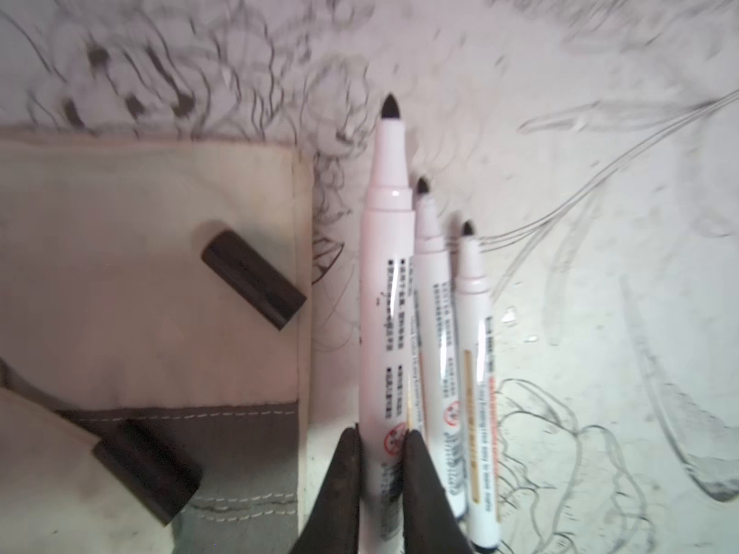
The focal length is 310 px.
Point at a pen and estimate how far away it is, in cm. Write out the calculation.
Pixel: (384, 287)
Endpoints: (359, 330), (411, 331)
Apparent size = sqrt((411 - 359)**2 + (331 - 330)**2) = 52 px
Real size ~ 1.3 cm
Depth = focal length * real size / apparent size = 310 * 1.3 / 52 = 7.8 cm
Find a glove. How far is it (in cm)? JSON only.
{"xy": [122, 216], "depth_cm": 10.3}
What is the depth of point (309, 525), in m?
0.06
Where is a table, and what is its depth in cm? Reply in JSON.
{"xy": [626, 240], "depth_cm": 12.8}
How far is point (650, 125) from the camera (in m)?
0.12
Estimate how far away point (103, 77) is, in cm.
10.3
